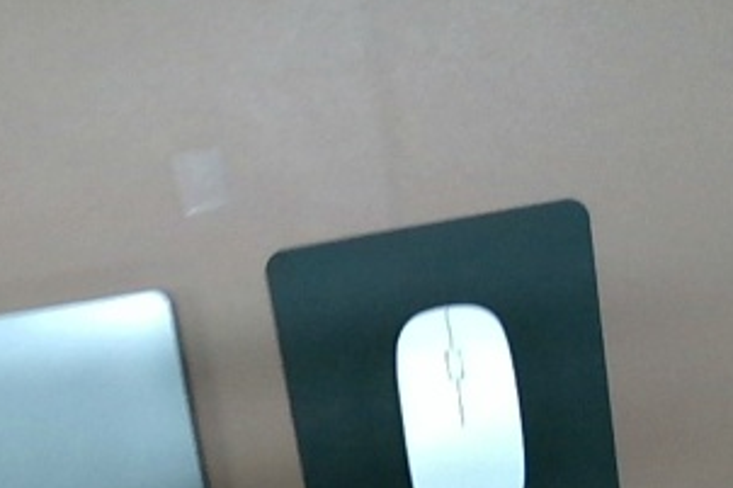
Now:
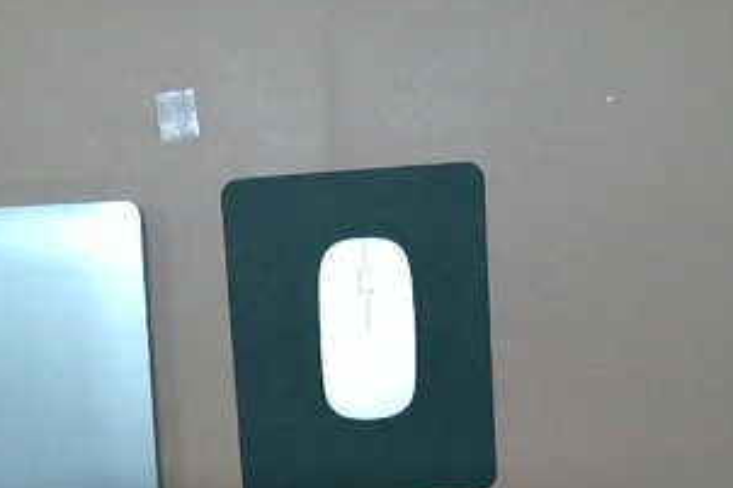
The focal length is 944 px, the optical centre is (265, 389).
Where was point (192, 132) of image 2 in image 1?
[223, 198]
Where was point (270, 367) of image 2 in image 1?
[346, 469]
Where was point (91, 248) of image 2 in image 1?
[115, 354]
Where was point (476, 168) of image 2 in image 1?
[578, 206]
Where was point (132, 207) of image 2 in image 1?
[159, 298]
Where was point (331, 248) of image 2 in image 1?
[408, 323]
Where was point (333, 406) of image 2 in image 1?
out of view
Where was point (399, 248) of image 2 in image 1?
[491, 315]
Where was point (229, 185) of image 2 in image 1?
[274, 258]
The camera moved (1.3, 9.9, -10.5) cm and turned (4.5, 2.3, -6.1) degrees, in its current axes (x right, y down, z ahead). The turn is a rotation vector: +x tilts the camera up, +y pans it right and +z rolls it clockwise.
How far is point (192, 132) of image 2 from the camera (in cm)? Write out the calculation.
In image 1: (223, 198)
Lens distortion: small
With the camera's turn undone = (223, 198) rotated by (-4.5, -2.3, 6.1) degrees = (202, 268)
Disparity in y = 268 - 132 = 136 px
Pixels from centre = 268 - 389 = -121 px
Depth = (focal length * move down - pixels from centre * move ahead) / disparity = (944 * 9.9 - (-121) * (-10.5)) / 136 = (9345.6 - 1270.5) / 136 = 8075.1 / 136 = 59.4 cm
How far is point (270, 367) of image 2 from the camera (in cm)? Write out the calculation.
In image 1: (346, 469)
Lens distortion: small
With the camera's turn undone = (346, 469) rotated by (-4.5, -2.3, 6.1) degrees = (296, 550)
Disparity in y = 550 - 367 = 183 px
Pixels from centre = 550 - 389 = 161 px
Depth = (focal length * move down - pixels from centre * move ahead) / disparity = (944 * 9.9 - 161 * (-10.5)) / 183 = (9345.6 - (-1690.5)) / 183 = 11036.1 / 183 = 60.3 cm
